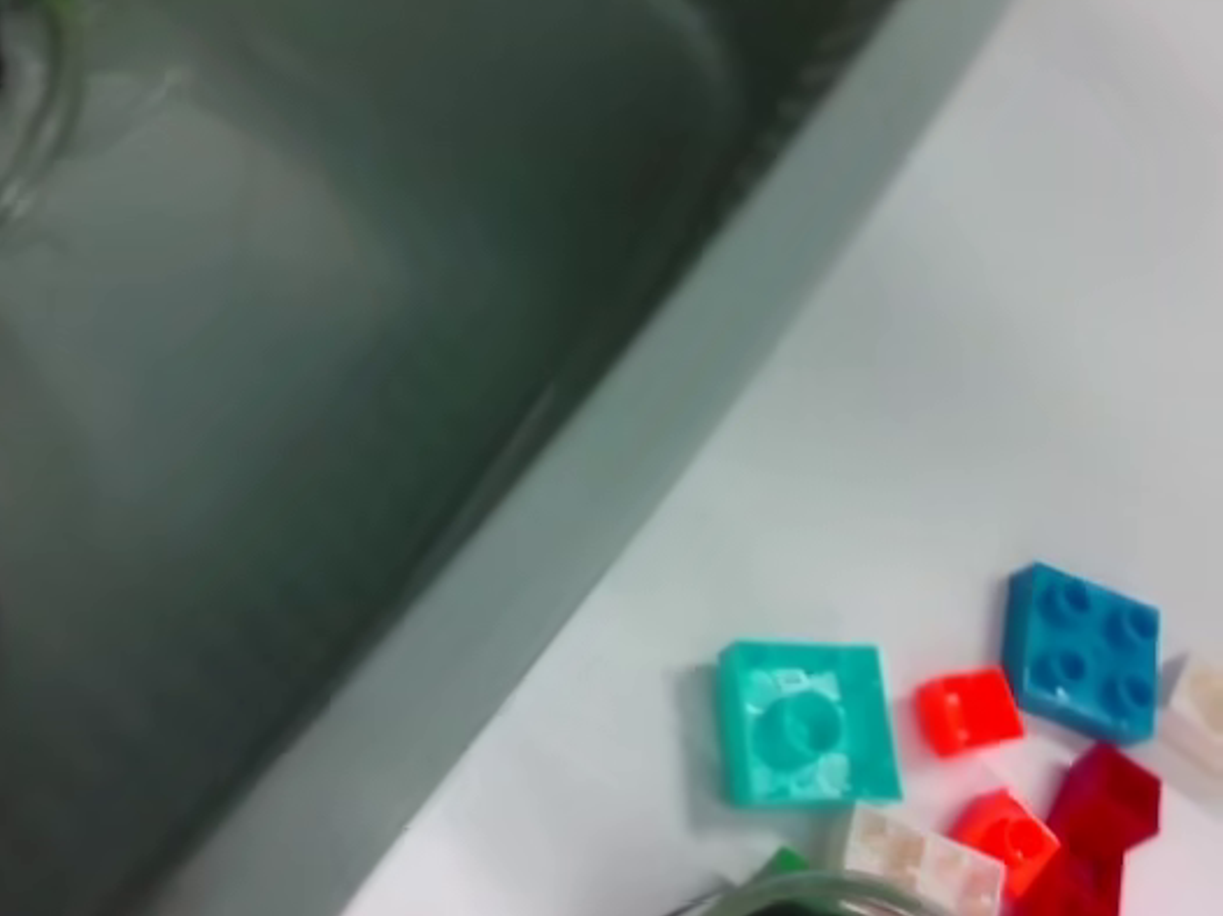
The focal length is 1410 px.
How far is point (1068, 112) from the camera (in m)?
0.375
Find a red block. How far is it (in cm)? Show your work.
Location: (968, 710)
Edge pixels: (921, 722), (1013, 698)
Size in pixels = √((1013 - 921)² + (722 - 698)²) = 95 px
True size ≈ 1.9 cm
Distance = focal length · true size / size in pixels = 1410 · 1.9 / 95 = 28.2 cm
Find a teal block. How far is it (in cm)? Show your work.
Location: (800, 707)
Edge pixels: (721, 724), (889, 724)
Size in pixels = 889 - 721 = 168 px
True size ≈ 3.3 cm
Distance = focal length · true size / size in pixels = 1410 · 3.3 / 168 = 27.7 cm
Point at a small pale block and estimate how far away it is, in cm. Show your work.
Location: (914, 859)
Edge pixels: (847, 827), (999, 903)
Size in pixels = √((999 - 847)² + (903 - 827)²) = 170 px
True size ≈ 3.3 cm
Distance = focal length · true size / size in pixels = 1410 · 3.3 / 170 = 27.4 cm
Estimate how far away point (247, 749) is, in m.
0.256
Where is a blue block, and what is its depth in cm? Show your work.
Location: (1080, 645)
Edge pixels: (1002, 646), (1157, 662)
Size in pixels = √((1157 - 1002)² + (662 - 646)²) = 156 px
True size ≈ 3.3 cm
Distance = focal length · true size / size in pixels = 1410 · 3.3 / 156 = 29.8 cm
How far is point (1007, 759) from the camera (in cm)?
29.3
